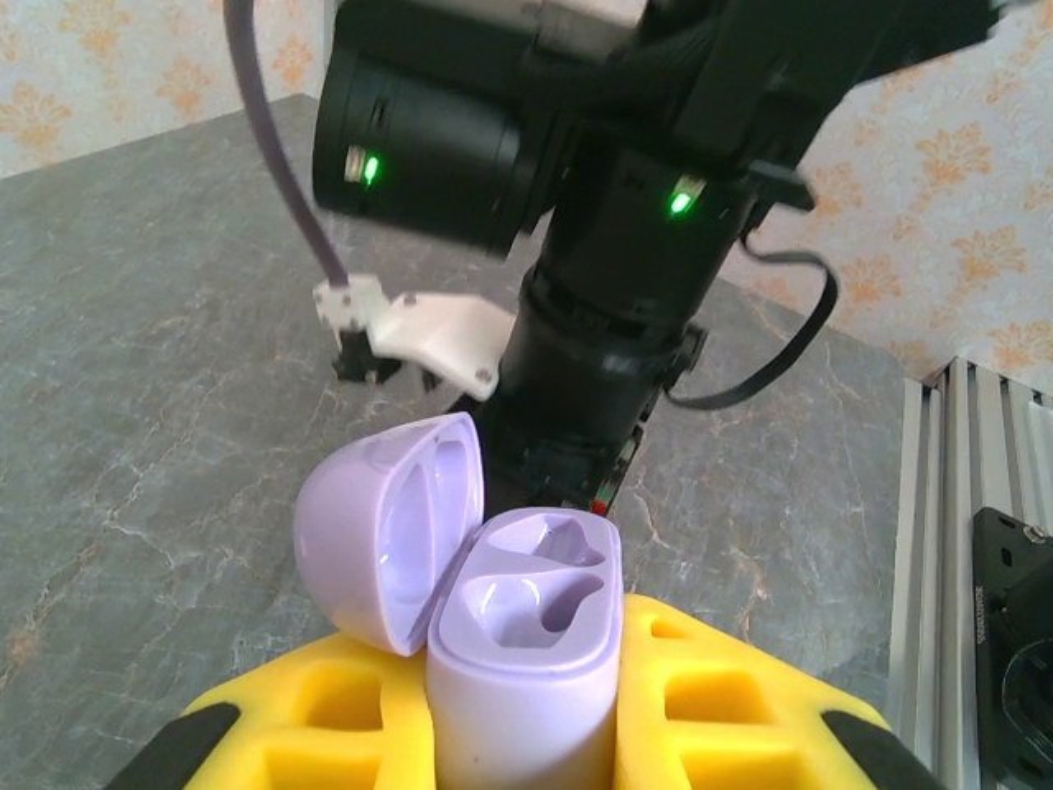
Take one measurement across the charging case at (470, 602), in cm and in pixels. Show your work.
Physical size ~ 3.3 cm
Edges: (318, 602), (622, 602)
Apparent size = 622 - 318 = 304 px
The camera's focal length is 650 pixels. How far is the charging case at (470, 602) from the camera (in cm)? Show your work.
Distance = focal length * physical size / apparent size = 650 * 3.3 / 304 = 7.1 cm
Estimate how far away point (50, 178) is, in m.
0.516
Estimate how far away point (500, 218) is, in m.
0.181
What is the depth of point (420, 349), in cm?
24.5
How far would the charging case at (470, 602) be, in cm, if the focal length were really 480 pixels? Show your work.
Distance = focal length * physical size / apparent size = 480 * 3.3 / 304 = 5.2 cm
